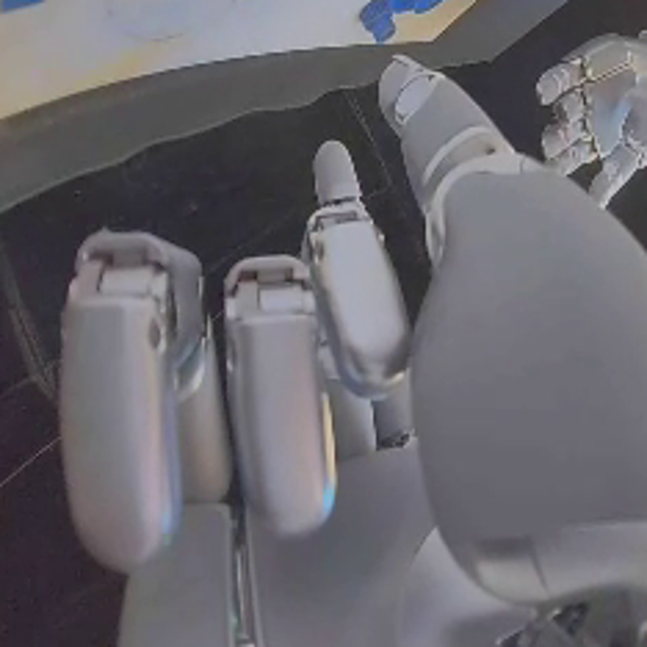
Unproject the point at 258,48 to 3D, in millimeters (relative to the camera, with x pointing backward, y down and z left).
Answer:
(-198, -126, 45)

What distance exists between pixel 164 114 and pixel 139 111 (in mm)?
22

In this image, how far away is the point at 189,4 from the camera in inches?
5.23

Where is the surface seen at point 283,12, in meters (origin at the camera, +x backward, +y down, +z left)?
(-0.177, -0.133, 0.030)

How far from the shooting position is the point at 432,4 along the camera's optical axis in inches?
8.06

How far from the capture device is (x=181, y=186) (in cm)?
73.3

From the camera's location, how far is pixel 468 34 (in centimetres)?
39.7

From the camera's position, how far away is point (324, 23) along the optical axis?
211 millimetres

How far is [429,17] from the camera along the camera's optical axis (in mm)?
289

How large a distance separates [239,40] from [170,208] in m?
0.605

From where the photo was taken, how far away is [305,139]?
875 millimetres

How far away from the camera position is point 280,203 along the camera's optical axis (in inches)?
33.19

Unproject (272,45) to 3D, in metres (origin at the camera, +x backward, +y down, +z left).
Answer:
(-0.204, -0.132, 0.038)

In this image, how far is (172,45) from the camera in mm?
151
